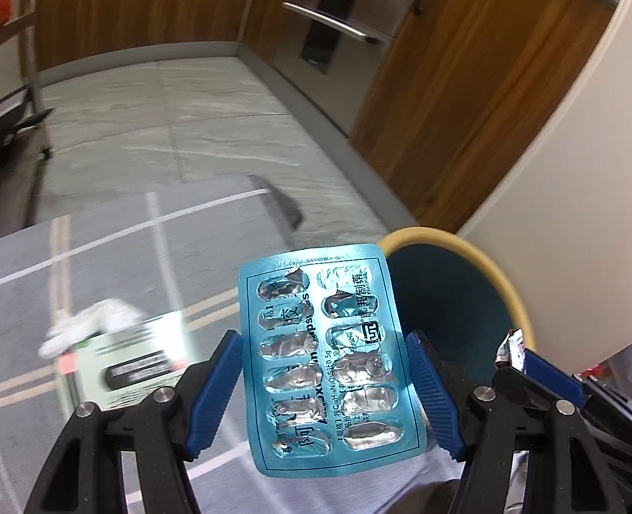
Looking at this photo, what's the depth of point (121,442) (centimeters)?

Approximately 5.7 cm.

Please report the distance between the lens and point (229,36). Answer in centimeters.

Point (229,36) sits about 117.9 cm away.

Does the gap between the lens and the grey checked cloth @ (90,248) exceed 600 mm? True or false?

False.

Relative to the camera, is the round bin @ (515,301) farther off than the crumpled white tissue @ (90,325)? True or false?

True.

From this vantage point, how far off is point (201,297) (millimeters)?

I'd estimate 255 mm.

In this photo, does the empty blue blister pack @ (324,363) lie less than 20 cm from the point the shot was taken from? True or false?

True.

